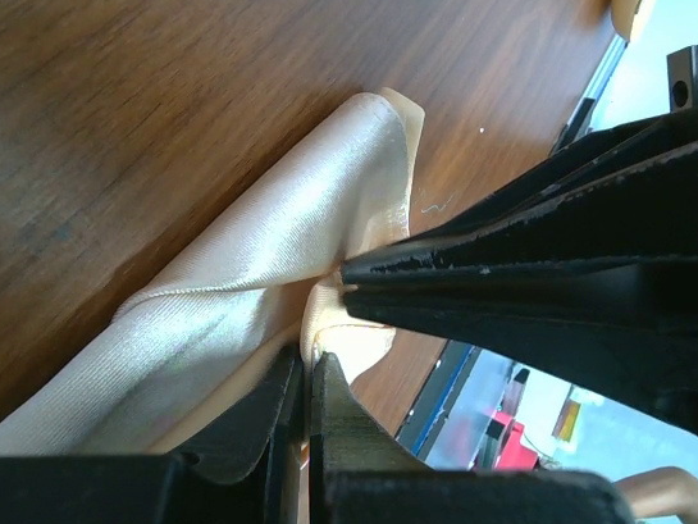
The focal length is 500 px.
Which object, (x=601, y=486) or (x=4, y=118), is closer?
(x=601, y=486)

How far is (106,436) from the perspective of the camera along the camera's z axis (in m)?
0.095

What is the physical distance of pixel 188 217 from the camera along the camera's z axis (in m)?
0.104

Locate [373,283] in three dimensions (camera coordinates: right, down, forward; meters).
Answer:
(0.006, 0.005, 0.122)

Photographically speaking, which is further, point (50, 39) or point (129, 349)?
point (129, 349)

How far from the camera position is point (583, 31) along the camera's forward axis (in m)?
0.407

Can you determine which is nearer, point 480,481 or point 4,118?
point 480,481

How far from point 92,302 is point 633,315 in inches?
3.74

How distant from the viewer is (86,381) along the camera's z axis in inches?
3.47

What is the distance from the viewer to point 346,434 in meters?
0.082

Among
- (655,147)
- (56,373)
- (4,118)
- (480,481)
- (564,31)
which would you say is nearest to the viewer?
(480,481)

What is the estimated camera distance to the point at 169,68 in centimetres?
8.8

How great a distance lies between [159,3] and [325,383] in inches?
3.10

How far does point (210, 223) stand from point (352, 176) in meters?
0.040

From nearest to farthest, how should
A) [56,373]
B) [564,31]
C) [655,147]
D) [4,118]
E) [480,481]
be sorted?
[480,481] → [4,118] → [56,373] → [655,147] → [564,31]

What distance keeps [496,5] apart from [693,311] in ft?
0.592

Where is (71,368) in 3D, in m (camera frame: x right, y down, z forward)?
(-0.050, 0.019, 0.087)

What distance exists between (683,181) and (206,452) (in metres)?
0.080

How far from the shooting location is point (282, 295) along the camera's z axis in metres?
0.127

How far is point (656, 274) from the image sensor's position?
9.0cm

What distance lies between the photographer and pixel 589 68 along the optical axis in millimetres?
503

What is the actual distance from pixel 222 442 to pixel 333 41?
0.099 metres

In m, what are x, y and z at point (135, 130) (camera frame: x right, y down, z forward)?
(-0.037, -0.023, 0.086)
